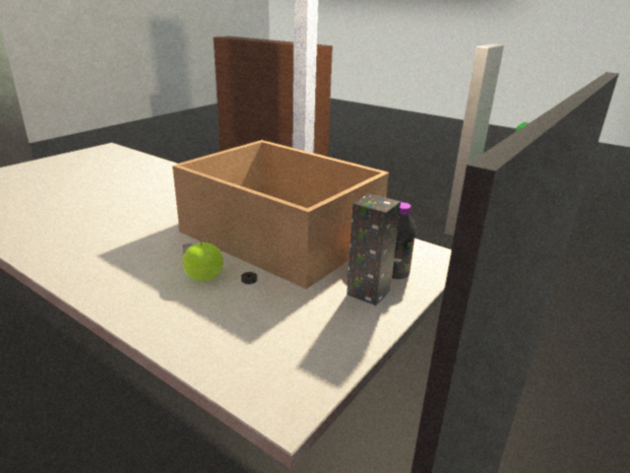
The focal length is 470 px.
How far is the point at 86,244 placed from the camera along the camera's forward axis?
1088 mm

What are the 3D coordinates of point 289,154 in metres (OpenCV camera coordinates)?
(-0.066, -0.216, 1.241)

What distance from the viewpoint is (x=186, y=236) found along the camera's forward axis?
1144 mm

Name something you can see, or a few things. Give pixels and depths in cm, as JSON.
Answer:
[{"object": "box", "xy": [372, 247], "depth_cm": 85.9}]

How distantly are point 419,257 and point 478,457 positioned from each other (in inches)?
17.48

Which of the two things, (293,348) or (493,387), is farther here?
(293,348)

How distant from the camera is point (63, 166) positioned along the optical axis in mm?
1574

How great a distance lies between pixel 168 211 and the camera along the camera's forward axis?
4.169 ft

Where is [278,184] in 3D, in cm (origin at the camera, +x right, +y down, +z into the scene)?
(-10.2, -14.3, 130.6)

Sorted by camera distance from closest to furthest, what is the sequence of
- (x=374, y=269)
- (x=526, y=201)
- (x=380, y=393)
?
1. (x=526, y=201)
2. (x=374, y=269)
3. (x=380, y=393)

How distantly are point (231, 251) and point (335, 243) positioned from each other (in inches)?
9.48

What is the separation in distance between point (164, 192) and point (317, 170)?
1.600 feet

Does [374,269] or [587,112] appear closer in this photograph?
[587,112]

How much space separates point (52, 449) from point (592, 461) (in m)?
1.526

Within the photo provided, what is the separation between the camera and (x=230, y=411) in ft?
2.179

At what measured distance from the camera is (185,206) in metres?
1.109

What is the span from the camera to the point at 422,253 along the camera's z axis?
1.099 meters

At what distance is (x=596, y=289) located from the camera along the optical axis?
2169mm
